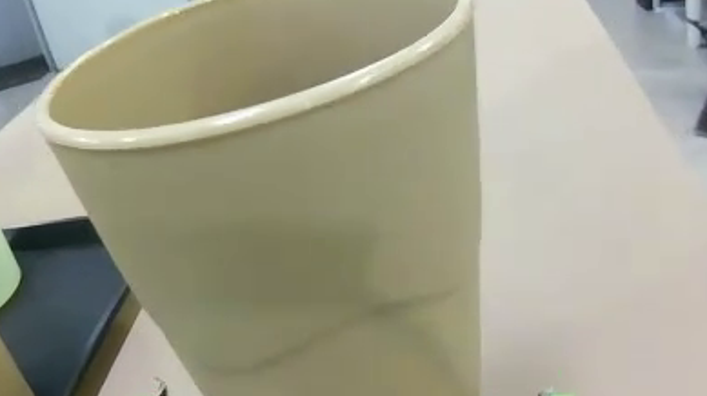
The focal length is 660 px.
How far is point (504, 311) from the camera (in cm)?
26.6
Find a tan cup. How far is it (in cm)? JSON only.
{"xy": [288, 267], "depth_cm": 10.1}
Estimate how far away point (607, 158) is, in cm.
34.1
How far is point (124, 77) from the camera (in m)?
0.140
